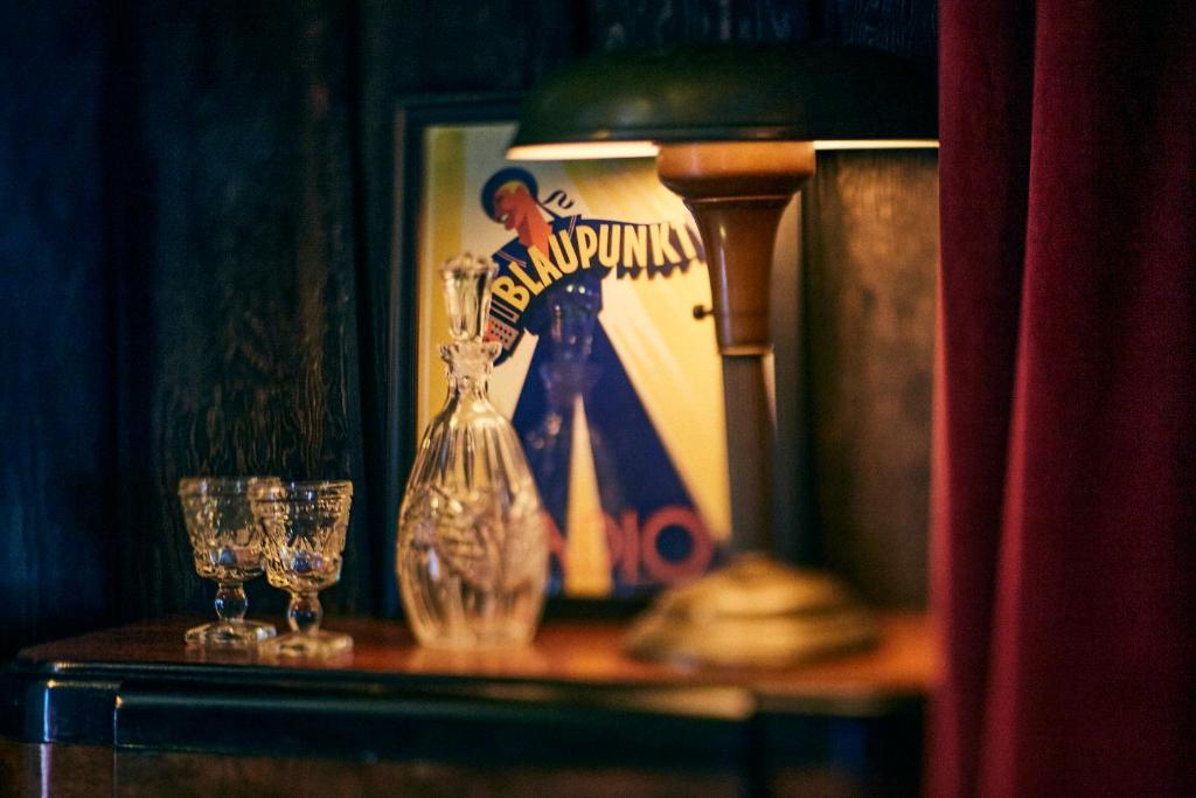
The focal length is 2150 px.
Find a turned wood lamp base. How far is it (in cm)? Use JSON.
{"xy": [741, 299], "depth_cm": 148.3}
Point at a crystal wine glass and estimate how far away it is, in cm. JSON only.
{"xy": [304, 557], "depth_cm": 155.0}
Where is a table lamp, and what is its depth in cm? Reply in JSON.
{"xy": [737, 216], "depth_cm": 148.4}
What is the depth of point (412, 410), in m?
1.661
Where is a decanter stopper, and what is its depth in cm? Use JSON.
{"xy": [467, 296], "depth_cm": 154.3}
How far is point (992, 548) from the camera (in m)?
1.454
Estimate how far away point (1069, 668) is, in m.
1.406
